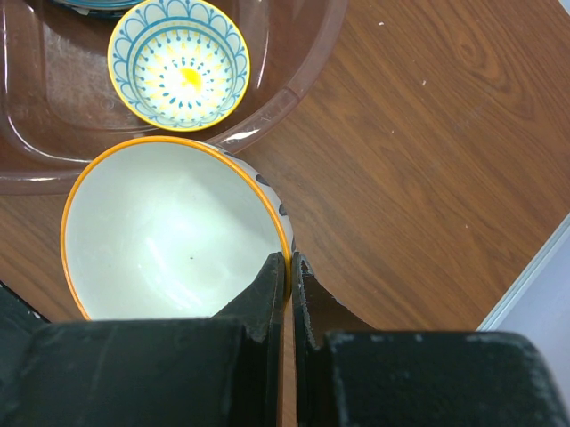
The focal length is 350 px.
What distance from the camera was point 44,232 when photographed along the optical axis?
1.101 feet

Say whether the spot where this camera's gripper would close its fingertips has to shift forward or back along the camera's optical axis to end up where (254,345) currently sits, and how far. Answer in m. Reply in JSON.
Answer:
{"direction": "back", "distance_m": 0.105}

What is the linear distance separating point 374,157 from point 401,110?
0.07 metres

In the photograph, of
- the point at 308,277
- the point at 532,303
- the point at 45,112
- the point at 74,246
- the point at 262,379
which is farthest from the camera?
the point at 532,303

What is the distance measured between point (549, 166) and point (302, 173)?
13.27 inches

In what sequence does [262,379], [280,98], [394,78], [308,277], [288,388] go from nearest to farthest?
1. [262,379]
2. [308,277]
3. [280,98]
4. [288,388]
5. [394,78]

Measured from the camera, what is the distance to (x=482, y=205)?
43.6cm

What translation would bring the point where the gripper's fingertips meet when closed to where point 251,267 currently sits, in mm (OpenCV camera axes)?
(-20, 8, 40)

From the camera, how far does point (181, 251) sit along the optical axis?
0.19 meters

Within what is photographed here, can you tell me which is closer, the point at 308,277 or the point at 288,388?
the point at 308,277

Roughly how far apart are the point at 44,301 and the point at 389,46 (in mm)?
461

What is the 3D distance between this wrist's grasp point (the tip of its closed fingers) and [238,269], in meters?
0.05

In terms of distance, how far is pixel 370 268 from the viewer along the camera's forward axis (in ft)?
1.33

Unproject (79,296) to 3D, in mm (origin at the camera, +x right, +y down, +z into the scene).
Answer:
(-103, 38, 167)

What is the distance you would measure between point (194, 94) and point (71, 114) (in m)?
0.12

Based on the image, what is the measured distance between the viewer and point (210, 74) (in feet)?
1.16

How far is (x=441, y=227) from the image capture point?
423 mm

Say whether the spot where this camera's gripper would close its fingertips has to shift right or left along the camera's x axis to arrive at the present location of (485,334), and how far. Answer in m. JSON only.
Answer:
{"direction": "right", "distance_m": 0.020}

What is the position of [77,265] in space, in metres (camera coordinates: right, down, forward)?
(-0.104, 0.022, 0.167)

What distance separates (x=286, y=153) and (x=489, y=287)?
30.5cm

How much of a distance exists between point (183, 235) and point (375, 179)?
0.890 feet

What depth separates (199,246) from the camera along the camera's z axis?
19.3 centimetres

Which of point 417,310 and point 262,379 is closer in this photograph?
point 262,379

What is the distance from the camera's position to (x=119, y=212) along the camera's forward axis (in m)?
0.17

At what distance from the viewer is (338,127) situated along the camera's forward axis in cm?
39.7

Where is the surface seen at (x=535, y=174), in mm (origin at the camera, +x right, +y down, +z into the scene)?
(318, -58, 452)
